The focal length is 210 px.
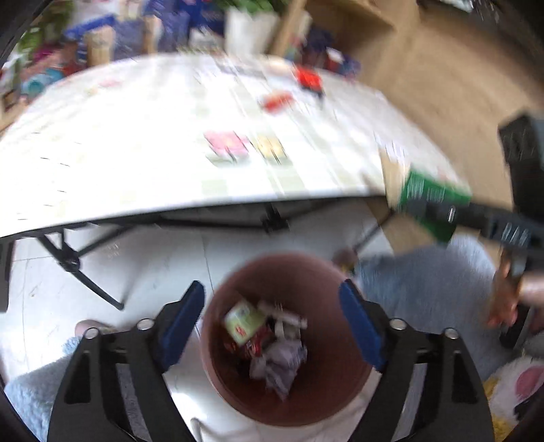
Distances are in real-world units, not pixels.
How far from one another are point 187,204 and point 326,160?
14.8 centimetres

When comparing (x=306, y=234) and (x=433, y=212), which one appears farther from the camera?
(x=306, y=234)

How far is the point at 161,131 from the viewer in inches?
6.85

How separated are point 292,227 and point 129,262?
1.948 feet

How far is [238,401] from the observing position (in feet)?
0.59

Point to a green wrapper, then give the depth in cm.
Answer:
[428,197], 12.4 cm

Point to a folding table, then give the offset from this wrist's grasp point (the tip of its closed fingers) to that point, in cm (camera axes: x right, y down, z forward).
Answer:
[142,163], offset (-10.6, -8.7, 1.5)

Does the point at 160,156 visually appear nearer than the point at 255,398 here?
Yes

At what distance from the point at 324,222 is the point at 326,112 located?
0.58 meters

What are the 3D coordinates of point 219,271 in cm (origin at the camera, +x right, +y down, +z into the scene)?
(-15.6, 14.0, 62.0)

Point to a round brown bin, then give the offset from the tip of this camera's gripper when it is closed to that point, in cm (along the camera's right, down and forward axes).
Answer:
[343,387], offset (11.0, 20.8, 10.0)

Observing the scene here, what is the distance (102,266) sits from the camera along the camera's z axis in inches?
19.81

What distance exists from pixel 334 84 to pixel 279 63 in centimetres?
16.9

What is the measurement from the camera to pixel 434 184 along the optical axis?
4.80 inches

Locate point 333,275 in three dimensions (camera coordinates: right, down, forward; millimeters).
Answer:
(102, 80, 320)

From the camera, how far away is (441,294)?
22.2 cm

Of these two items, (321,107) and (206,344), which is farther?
(321,107)

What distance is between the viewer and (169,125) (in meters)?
0.18

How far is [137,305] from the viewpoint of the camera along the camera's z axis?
0.49 meters

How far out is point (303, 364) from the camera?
37.0 cm
